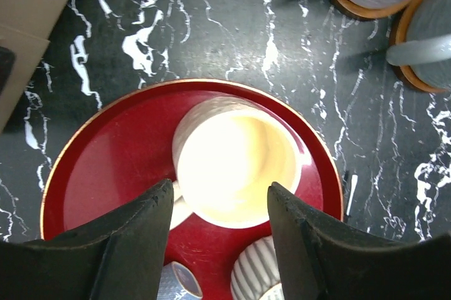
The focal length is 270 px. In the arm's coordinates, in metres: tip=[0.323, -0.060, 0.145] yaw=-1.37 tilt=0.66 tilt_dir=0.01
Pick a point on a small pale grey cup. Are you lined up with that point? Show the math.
Small pale grey cup: pixel (179, 287)
Spot straight below the gripper: (201, 140)
Gap right in the image ≈ -0.027 m
Gap up in the image ≈ -0.133 m
Image right, in the arm's axes = (cos(yaw), sin(yaw)) = (cos(-1.37), sin(-1.37)) = (0.199, -0.980)
Image up, in the arm's axes = (-sin(yaw), cos(yaw)) = (0.980, 0.199)
Move = gap right × image right + gap up × image up = -0.027 × (0.199, -0.980) + (-0.133) × (0.980, 0.199) = (-0.136, 0.000) m
Target = tip + move = (0.323, -0.060) + (-0.136, 0.000) = (0.187, -0.060) m
Length of the move = √((-0.136)² + 0.000²) = 0.136 m
Lined up (within 0.02 m)? 0.136 ≥ 0.02, so no
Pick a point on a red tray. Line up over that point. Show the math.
Red tray: pixel (114, 160)
Spot straight below the gripper: (201, 140)
Gap right in the image ≈ -0.086 m
Gap up in the image ≈ -0.018 m
Image right, in the arm's axes = (cos(yaw), sin(yaw)) = (cos(-1.37), sin(-1.37)) = (0.199, -0.980)
Image up, in the arm's axes = (-sin(yaw), cos(yaw)) = (0.980, 0.199)
Move = gap right × image right + gap up × image up = -0.086 × (0.199, -0.980) + (-0.018) × (0.980, 0.199) = (-0.035, 0.081) m
Target = tip + move = (0.323, -0.060) + (-0.035, 0.081) = (0.288, 0.021) m
Length of the move = √((-0.035)² + 0.081²) = 0.088 m
Lined up before moving (within 0.02 m)? 0.088 ≥ 0.02, so no
